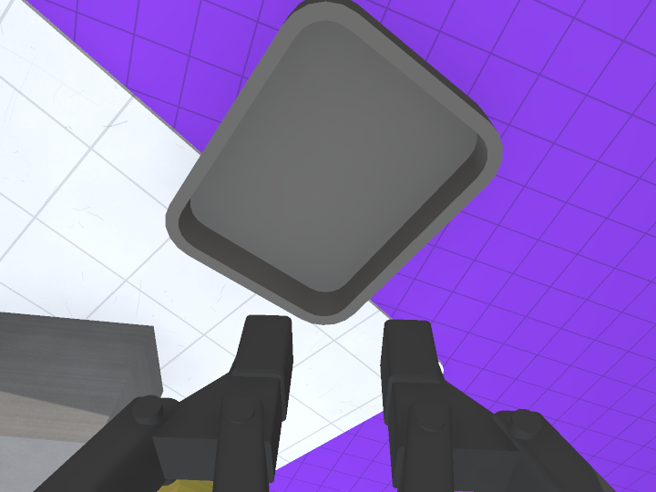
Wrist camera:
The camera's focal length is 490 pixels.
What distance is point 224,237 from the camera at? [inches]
Approx. 8 inches.
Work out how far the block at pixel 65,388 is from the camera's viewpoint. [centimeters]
Approx. 21 centimeters.
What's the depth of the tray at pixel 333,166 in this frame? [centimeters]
Approx. 19 centimeters.
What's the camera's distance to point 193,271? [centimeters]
Approx. 22 centimeters.
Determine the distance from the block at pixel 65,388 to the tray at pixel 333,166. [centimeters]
Approx. 15 centimeters.
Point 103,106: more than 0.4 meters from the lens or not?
No.
